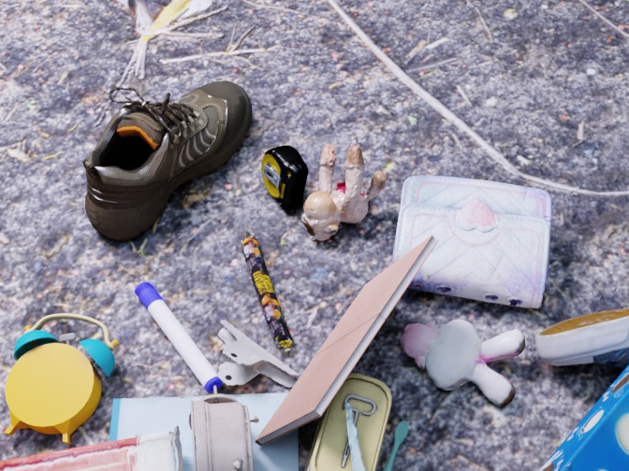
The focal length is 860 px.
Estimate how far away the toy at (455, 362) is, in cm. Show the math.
Edge pixels: (405, 327), (519, 353)
Real size ≈ 11.4 cm
Apparent size = √((519 - 405)² + (353 - 327)²) = 117 px
Distance from the camera = focal length × real size / apparent size = 860 × 11.4 / 117 = 83.8 cm
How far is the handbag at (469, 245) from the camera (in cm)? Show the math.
Edge pixels: (396, 228), (549, 251)
Real size ≈ 16.0 cm
Apparent size = √((549 - 396)² + (251 - 228)²) = 155 px
Distance from the camera = focal length × real size / apparent size = 860 × 16.0 / 155 = 88.8 cm
